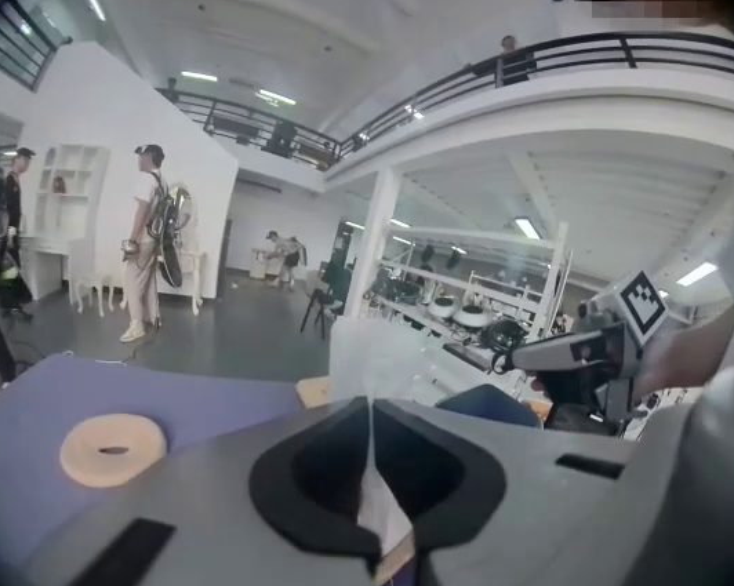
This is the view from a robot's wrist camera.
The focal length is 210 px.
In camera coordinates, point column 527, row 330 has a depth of 1330 mm.
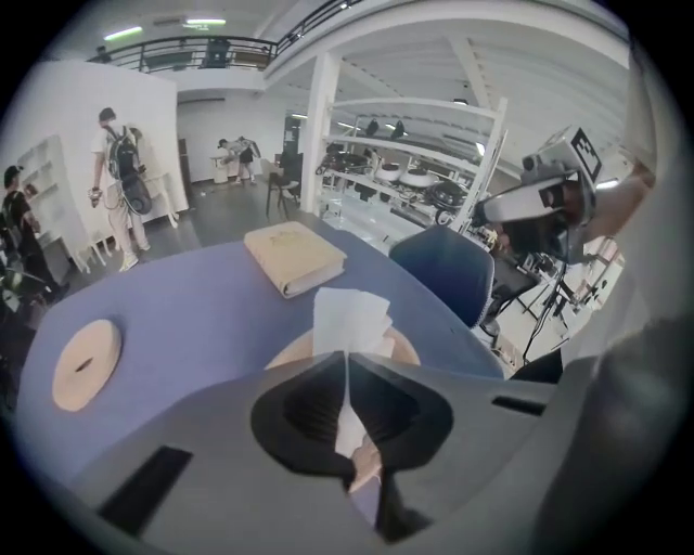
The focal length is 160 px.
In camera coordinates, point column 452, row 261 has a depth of 551 mm.
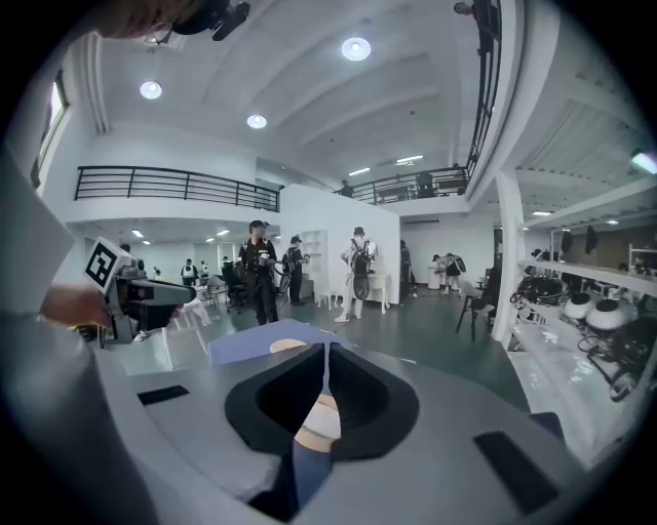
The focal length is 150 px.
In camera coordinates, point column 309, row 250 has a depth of 4170 mm.
